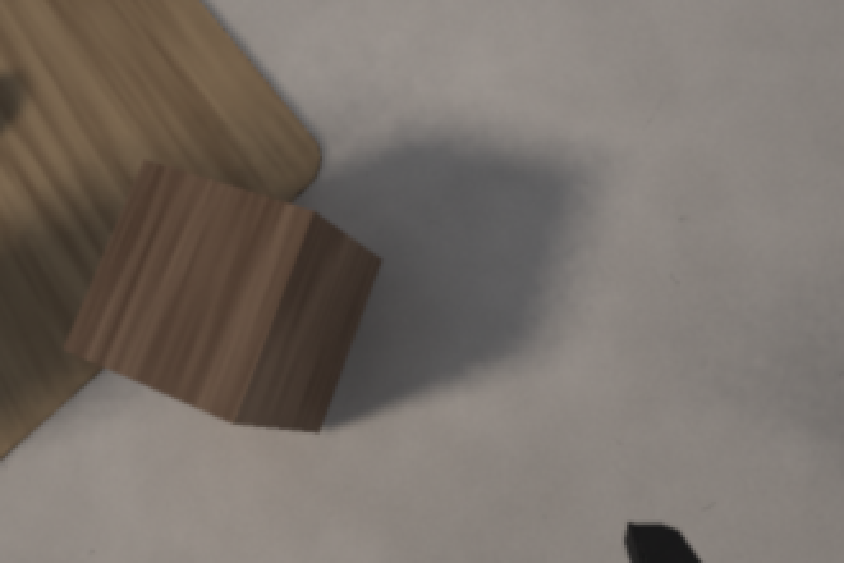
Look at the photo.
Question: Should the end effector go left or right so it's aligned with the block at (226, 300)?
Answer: Left.

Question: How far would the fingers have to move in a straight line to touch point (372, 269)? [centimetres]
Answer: 9.4 centimetres.

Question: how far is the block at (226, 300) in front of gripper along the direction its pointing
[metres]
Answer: 0.059 metres.

